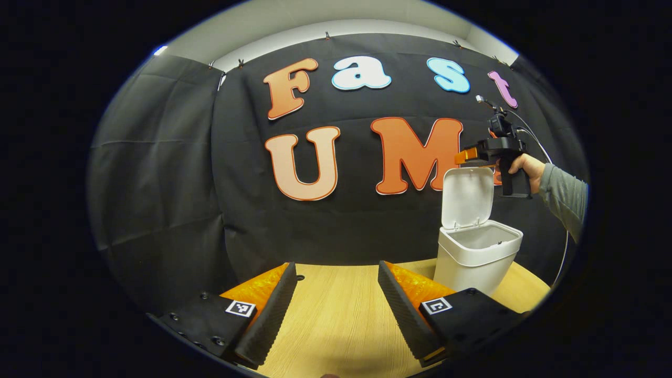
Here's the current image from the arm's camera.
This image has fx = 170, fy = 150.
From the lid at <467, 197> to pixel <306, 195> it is 488 mm.
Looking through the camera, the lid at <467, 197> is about 323 mm away.
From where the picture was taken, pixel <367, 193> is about 520 mm away.
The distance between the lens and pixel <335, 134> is 508 mm.
